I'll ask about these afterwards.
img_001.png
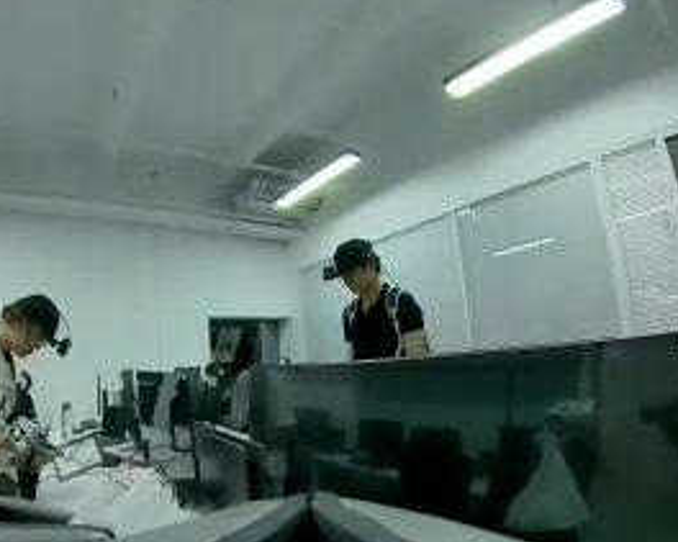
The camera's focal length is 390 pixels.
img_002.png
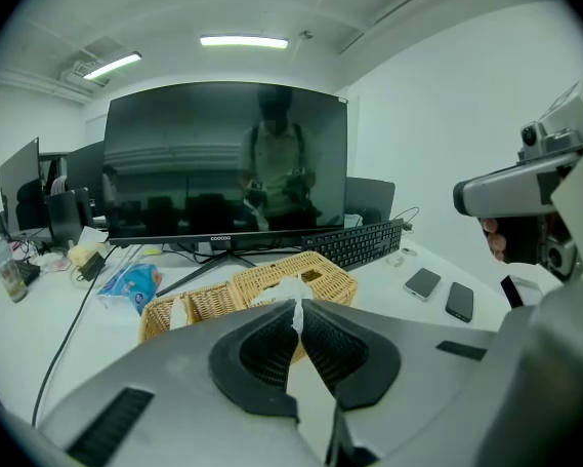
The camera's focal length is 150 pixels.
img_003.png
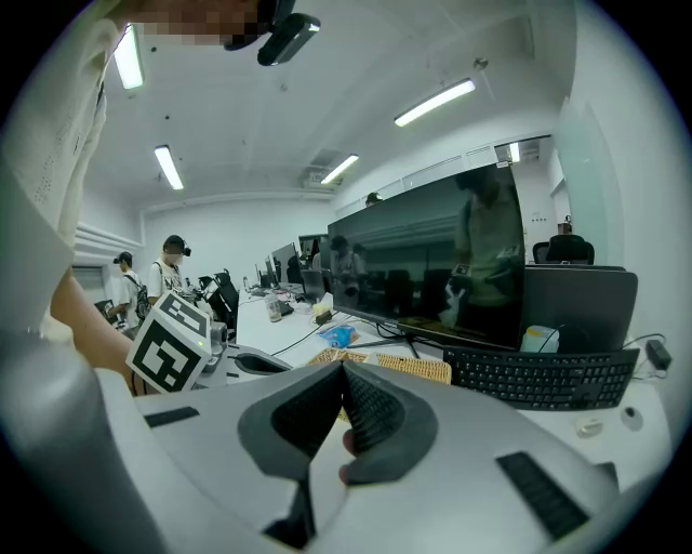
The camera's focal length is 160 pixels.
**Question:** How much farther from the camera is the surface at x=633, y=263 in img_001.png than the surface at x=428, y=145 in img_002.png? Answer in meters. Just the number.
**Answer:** 1.43

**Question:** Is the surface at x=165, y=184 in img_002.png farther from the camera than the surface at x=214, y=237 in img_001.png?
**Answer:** nope

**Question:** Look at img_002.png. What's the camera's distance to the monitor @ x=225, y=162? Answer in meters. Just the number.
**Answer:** 0.29

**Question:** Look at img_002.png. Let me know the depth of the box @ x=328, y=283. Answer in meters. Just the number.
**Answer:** 0.24

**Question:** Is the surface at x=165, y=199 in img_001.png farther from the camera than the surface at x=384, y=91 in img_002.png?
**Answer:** yep

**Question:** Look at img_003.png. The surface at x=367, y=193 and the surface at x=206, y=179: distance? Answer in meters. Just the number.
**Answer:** 3.81

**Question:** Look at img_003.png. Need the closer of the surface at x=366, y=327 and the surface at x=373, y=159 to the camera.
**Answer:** surface at x=366, y=327

